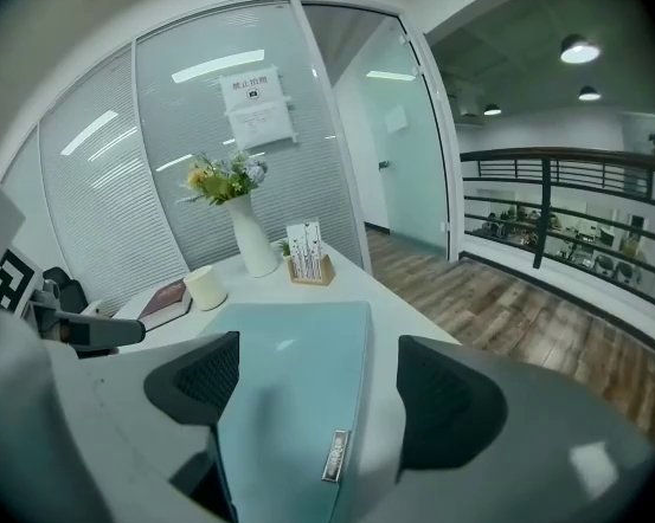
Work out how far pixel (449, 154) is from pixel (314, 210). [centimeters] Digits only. 118.2
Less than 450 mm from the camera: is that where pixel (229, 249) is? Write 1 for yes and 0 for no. 0
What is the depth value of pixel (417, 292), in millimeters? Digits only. 1309
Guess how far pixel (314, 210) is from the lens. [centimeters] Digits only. 101.3
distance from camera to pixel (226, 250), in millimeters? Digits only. 942
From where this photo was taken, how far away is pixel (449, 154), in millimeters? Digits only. 1129
